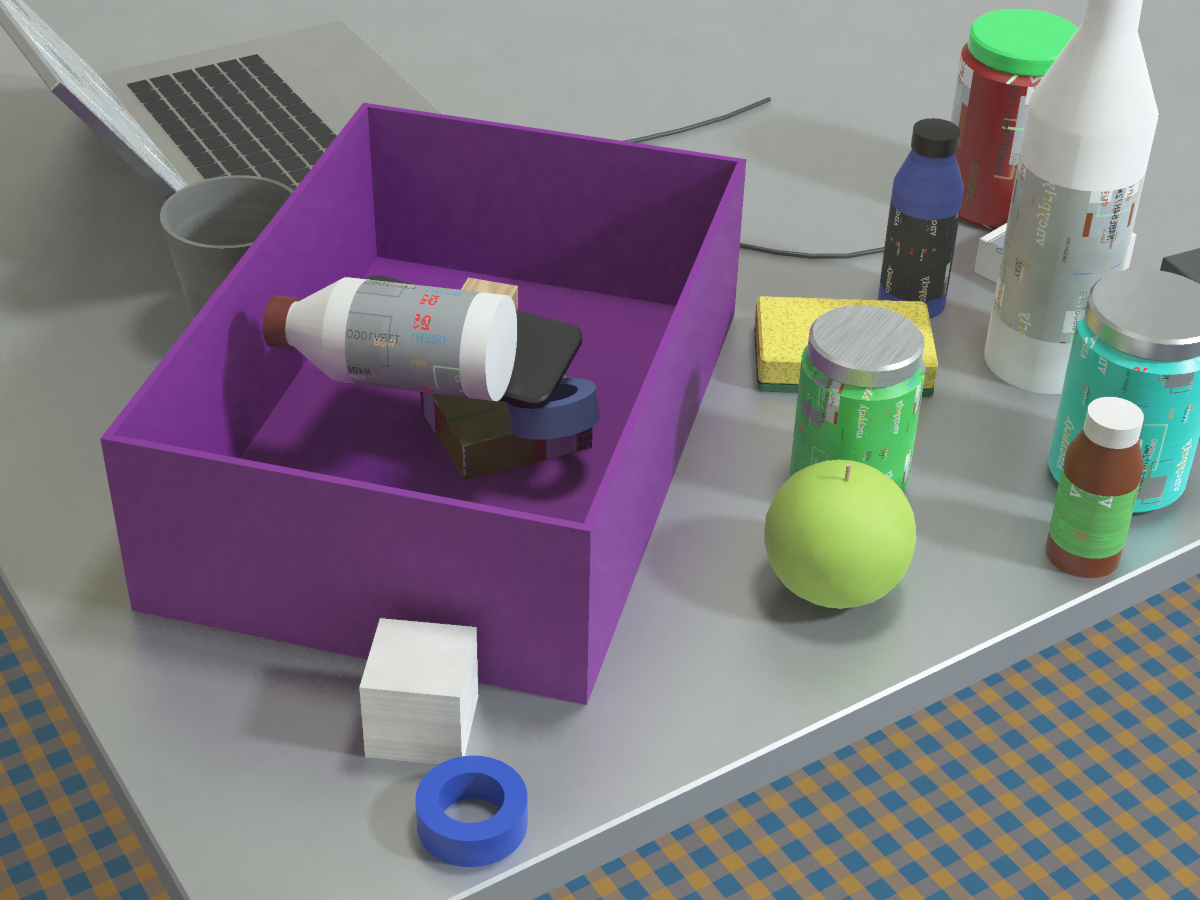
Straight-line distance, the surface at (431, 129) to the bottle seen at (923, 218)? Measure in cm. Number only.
33
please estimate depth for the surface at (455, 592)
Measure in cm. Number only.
96
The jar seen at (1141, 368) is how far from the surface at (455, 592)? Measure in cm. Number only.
40
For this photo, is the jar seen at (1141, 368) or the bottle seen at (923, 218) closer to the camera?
jar
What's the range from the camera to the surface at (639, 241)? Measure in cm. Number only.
126
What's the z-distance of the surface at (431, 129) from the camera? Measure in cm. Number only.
124
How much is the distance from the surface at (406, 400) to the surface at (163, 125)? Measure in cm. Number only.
40
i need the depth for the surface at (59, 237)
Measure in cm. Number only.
134
